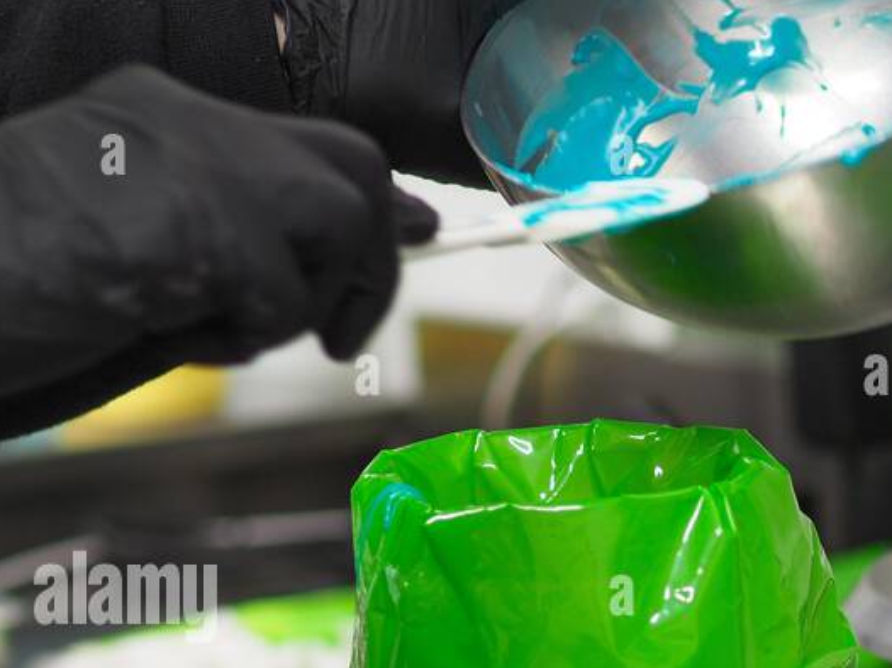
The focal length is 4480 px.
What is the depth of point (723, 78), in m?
1.377
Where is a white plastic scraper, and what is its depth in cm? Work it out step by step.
Location: (572, 216)
Endpoints: (406, 251), (709, 187)
Size in the image = sqrt((709 - 406)^2 + (251 - 187)^2) = 310 px
True size: about 8.8 cm
Distance from the camera = focal length * true size / size in the image = 4480 * 8.8 / 310 = 127.2 cm
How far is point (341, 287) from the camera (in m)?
1.200
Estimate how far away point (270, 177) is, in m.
1.177
